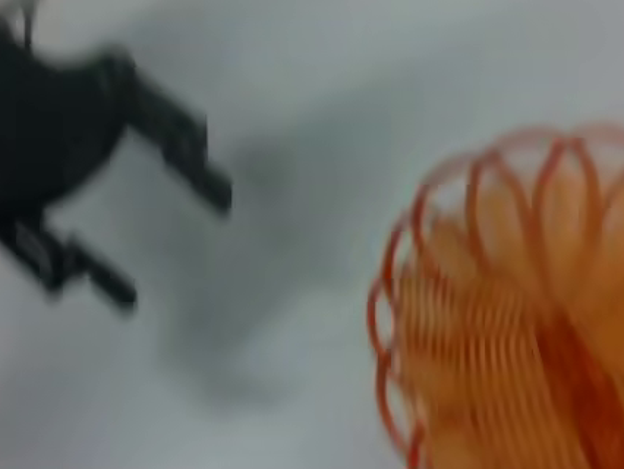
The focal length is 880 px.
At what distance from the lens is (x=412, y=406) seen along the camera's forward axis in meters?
0.30

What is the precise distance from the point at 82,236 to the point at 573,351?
0.805 ft

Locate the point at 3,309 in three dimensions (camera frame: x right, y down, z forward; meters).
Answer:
(-0.150, 0.037, 0.434)

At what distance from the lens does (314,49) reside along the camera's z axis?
1.488ft

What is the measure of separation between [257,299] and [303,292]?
0.071ft

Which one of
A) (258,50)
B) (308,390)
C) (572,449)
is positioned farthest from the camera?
(258,50)

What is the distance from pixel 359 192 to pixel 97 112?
4.68 inches

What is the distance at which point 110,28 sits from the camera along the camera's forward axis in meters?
0.52

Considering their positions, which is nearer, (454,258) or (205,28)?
(454,258)

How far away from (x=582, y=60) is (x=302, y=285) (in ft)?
0.51

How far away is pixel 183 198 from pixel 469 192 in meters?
0.15

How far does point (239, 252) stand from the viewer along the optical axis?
0.40 m

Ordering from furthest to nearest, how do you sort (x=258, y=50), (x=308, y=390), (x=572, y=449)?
(x=258, y=50) > (x=308, y=390) > (x=572, y=449)

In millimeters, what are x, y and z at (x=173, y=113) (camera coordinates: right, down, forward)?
(-55, -48, 352)

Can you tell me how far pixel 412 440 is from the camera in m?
0.29

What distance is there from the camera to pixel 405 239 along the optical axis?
0.33 metres

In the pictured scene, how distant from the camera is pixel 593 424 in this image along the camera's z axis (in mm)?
297

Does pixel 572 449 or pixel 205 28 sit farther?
pixel 205 28

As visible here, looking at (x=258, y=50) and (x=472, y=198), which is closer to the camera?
(x=472, y=198)

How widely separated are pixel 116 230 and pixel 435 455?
0.698ft

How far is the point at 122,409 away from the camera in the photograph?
0.38 metres

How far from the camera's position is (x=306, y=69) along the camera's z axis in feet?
1.47

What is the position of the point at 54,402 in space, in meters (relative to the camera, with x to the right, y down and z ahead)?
(-0.113, 0.074, 0.391)
